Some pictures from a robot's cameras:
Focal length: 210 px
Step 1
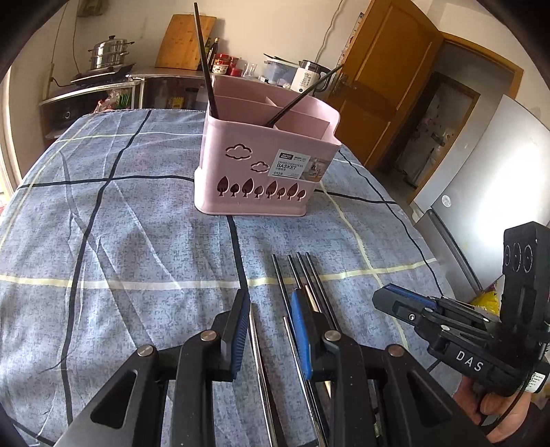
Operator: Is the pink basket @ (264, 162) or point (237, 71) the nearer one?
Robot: The pink basket @ (264, 162).
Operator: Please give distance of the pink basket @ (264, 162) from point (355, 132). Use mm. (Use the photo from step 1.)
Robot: 1578 mm.
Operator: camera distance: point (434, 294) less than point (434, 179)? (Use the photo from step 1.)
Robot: Yes.
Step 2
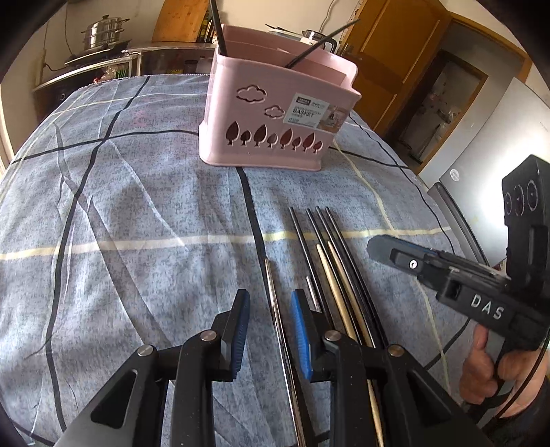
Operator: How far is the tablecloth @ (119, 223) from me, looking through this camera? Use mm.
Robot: 129 mm.
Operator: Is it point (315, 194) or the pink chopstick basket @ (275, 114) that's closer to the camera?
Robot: The pink chopstick basket @ (275, 114).
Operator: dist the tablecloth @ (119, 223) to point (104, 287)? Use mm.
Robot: 51 mm.
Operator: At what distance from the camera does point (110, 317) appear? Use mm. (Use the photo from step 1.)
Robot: 123 mm.
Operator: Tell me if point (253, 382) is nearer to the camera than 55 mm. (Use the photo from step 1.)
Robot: No.
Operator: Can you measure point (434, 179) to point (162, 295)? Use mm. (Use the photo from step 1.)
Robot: 3024 mm.
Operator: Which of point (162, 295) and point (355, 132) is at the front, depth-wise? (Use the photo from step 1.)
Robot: Point (162, 295).
